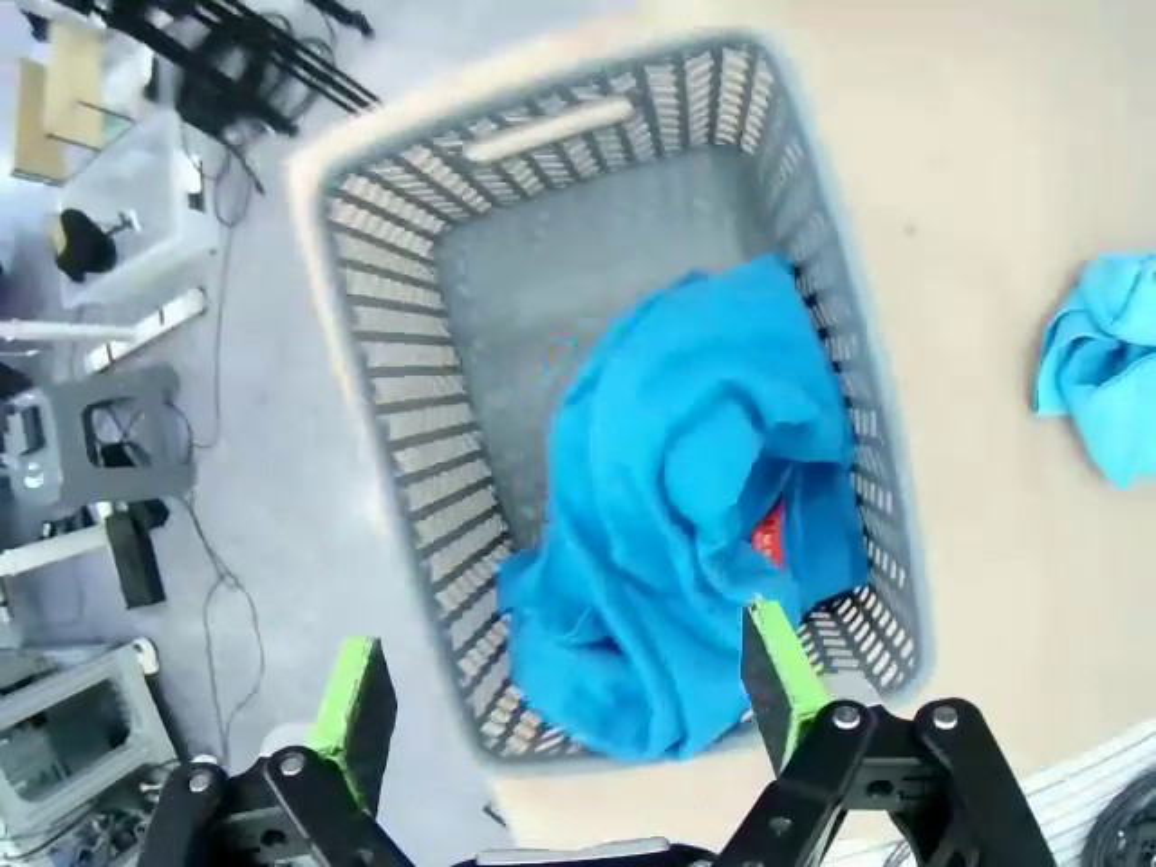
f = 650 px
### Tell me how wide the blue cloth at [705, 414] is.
15.1 centimetres

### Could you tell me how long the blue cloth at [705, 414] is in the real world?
21.2 centimetres

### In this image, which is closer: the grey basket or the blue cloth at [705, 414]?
The blue cloth

